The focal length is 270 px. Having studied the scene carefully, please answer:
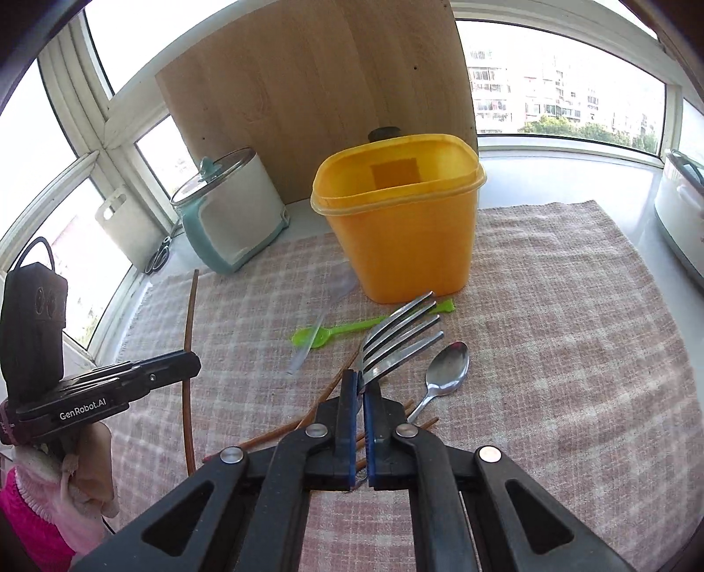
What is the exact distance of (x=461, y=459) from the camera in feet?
0.22

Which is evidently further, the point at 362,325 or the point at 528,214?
the point at 528,214

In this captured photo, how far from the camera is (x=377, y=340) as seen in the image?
11.9cm

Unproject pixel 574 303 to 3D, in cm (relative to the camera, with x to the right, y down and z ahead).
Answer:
(24.3, -0.3, 22.7)

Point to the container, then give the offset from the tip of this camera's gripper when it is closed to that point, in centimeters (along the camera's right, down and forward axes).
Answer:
(396, 224), offset (3.1, -9.8, 6.9)

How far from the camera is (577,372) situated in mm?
187

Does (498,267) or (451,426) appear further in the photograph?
(498,267)

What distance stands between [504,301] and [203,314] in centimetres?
41.7

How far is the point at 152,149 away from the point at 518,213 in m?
0.85

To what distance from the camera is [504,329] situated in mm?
239

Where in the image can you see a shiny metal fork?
[398, 339]

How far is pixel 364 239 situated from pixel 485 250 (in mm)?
180

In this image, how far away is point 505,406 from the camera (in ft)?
0.65

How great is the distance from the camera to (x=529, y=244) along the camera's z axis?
0.29 metres

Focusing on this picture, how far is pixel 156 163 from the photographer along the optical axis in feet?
1.70

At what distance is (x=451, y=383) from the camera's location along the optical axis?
225mm

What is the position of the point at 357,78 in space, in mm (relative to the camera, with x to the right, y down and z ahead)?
(5, -376, 328)

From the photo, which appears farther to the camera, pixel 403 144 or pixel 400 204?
pixel 403 144

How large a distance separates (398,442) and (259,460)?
0.04m
